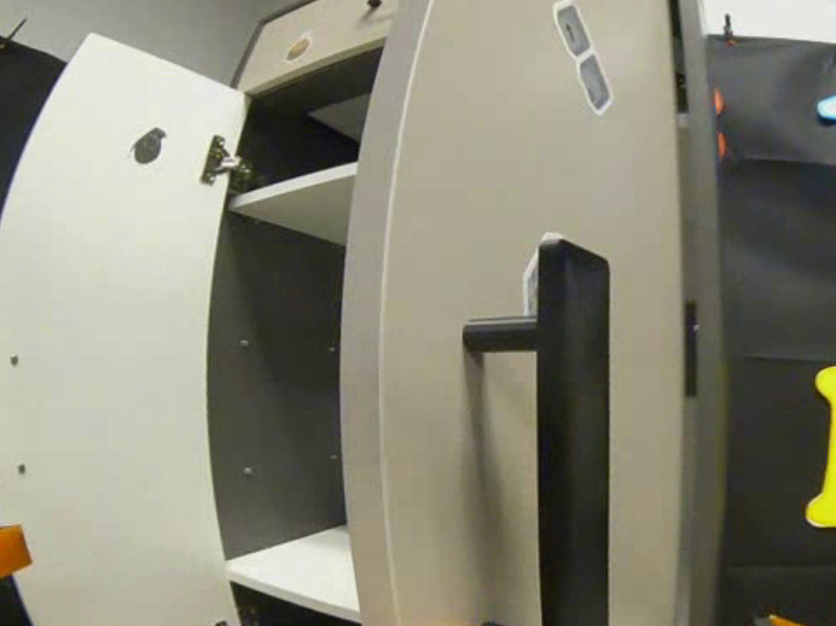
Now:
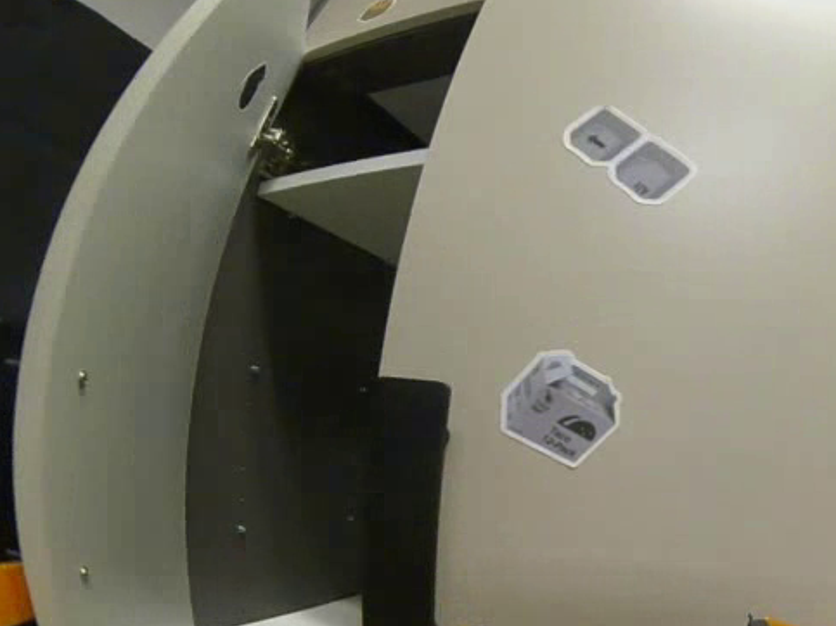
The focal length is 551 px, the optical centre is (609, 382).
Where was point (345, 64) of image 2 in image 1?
[280, 97]
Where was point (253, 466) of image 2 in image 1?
[255, 420]
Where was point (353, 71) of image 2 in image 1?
[288, 101]
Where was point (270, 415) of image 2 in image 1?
[264, 379]
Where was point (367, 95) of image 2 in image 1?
[308, 115]
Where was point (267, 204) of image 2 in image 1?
[238, 215]
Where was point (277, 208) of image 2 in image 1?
[247, 217]
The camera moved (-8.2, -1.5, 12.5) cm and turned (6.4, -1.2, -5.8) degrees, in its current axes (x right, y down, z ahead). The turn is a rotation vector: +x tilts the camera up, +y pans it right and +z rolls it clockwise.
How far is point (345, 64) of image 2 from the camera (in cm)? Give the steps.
Same point in image 1: (280, 97)
Lens distortion: too large to triangulate
Depth by eye ≈ 39.6 cm
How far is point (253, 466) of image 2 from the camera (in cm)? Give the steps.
Same point in image 1: (255, 420)
Lens distortion: too large to triangulate
Depth by eye ≈ 40.9 cm
